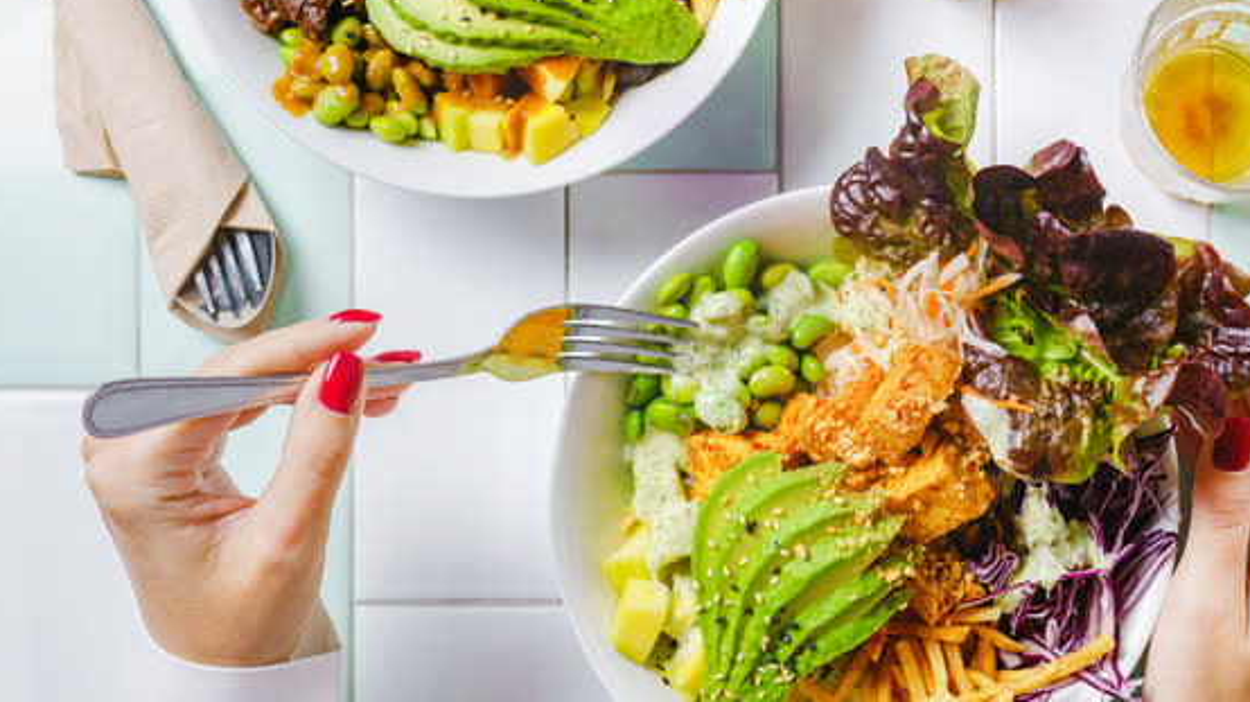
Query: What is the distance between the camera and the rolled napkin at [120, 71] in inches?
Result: 18.5
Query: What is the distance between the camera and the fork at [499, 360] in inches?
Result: 16.9
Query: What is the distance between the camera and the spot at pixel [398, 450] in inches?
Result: 19.1
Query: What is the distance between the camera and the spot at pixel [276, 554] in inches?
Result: 15.5
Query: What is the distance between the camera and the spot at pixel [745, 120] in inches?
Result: 18.8
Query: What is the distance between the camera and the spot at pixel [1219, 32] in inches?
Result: 18.3
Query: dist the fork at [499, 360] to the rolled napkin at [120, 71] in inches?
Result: 6.9
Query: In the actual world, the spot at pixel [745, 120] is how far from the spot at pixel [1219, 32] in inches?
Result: 6.6
